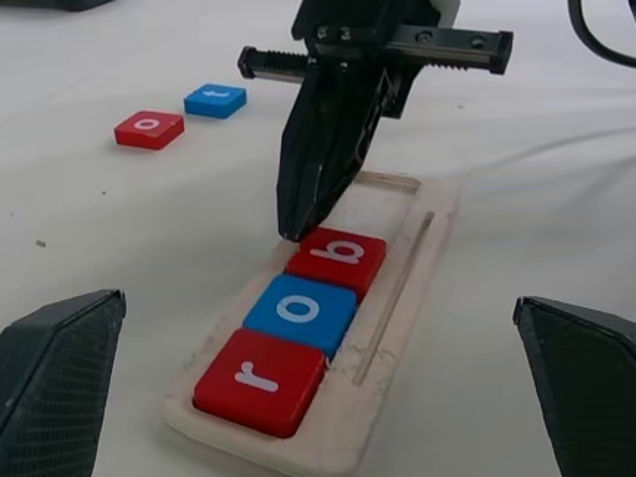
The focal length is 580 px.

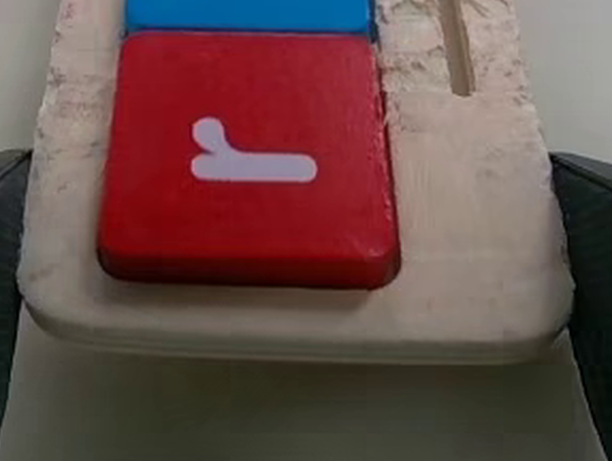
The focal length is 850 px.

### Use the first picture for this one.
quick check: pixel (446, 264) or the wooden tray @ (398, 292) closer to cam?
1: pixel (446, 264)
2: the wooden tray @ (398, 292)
2

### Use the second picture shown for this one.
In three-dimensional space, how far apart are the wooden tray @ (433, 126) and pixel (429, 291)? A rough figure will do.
2 cm

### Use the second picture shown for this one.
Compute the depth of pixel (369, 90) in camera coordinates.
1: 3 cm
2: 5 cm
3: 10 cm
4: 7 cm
3

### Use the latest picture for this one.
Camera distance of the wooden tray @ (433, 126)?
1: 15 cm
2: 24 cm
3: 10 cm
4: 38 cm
3

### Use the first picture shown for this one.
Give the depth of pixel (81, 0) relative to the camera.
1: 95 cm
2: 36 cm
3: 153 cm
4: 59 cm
4

